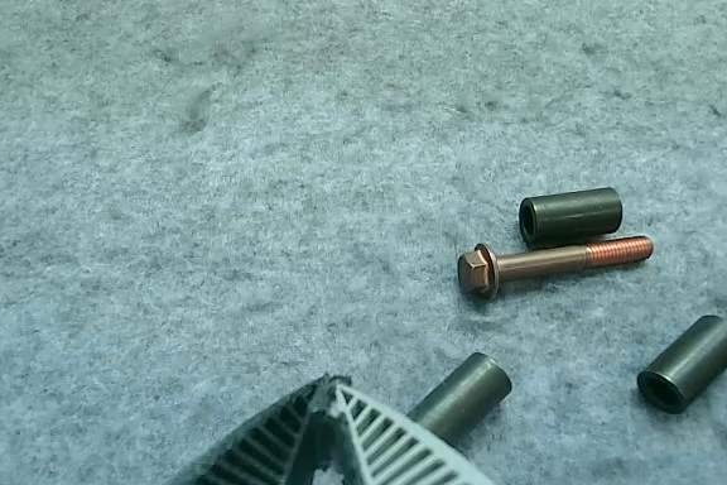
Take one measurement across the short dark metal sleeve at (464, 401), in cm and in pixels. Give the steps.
True span: about 1.6 cm
Opposite edges: (444, 380), (479, 418)
Apparent span = sqrt((479 - 444)^2 + (418 - 380)^2) = 52 px
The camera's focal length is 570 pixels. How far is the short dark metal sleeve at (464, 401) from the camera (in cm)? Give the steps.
Distance = focal length * true span / apparent span = 570 * 1.6 / 52 = 17.5 cm
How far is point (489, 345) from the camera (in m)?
0.206
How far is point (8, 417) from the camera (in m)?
0.194
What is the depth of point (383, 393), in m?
0.197
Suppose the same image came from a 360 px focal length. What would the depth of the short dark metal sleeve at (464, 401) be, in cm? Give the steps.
Distance = focal length * true span / apparent span = 360 * 1.6 / 52 = 11.1 cm
